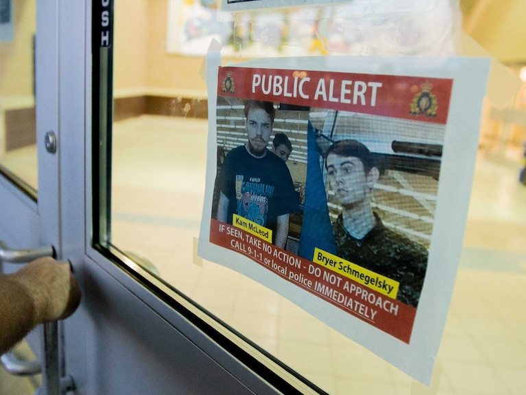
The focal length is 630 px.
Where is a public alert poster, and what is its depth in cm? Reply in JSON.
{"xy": [346, 190], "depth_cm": 47.8}
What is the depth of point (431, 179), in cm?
43.3
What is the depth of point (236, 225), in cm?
58.3
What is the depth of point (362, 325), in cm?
48.4
